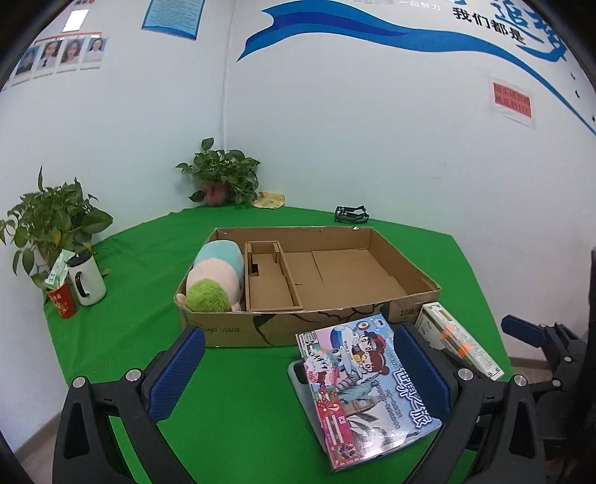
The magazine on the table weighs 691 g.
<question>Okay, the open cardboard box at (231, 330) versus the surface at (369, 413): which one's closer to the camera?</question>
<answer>the surface at (369, 413)</answer>
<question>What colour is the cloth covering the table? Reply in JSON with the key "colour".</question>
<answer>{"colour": "green"}</answer>
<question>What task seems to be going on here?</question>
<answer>Robot arms seem to be handling or sorting items on a table around a cardboard box.</answer>
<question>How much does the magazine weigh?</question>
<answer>The magazine weighs 691 g.</answer>
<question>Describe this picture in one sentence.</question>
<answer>Black robot grippers reach over a cloth-covered table holding a cardboard box, a soft toy, a magazine and potted plants, with white walls behind.</answer>
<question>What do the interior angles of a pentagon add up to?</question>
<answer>The interior angles of a pentagon add up to 540 degrees.</answer>
